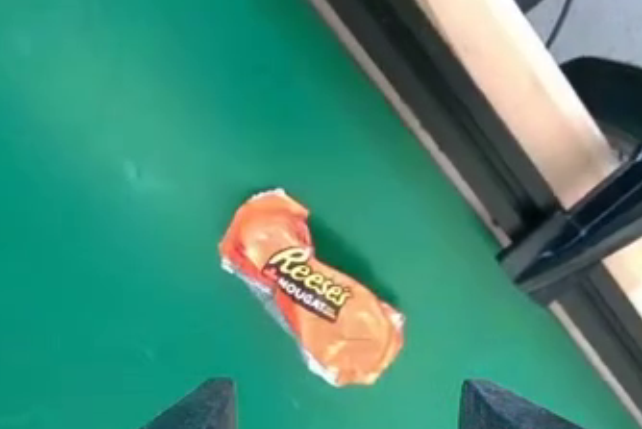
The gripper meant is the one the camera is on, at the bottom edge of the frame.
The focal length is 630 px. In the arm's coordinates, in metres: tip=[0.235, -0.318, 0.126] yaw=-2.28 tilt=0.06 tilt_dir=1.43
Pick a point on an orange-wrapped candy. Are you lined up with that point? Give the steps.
Orange-wrapped candy: at (343, 324)
Going straight down, the gripper lands at: (349, 229)
Gap right in the picture ≈ -0.002 m
Gap up in the picture ≈ -0.028 m
Picture right, in the arm's axes = (cos(yaw), sin(yaw)) = (cos(-2.28), sin(-2.28)) = (-0.651, -0.759)
Picture up, in the arm's axes = (-sin(yaw), cos(yaw)) = (0.759, -0.651)
Move = gap right × picture right + gap up × picture up = -0.002 × (-0.651, -0.759) + (-0.028) × (0.759, -0.651) = (-0.020, 0.020) m
New position = tip + move = (0.235, -0.318) + (-0.020, 0.020) = (0.215, -0.298) m
Length of the move = √((-0.020)² + 0.020²) = 0.028 m
Lined up (within 0.02 m)? 0.028 ≥ 0.02, so no
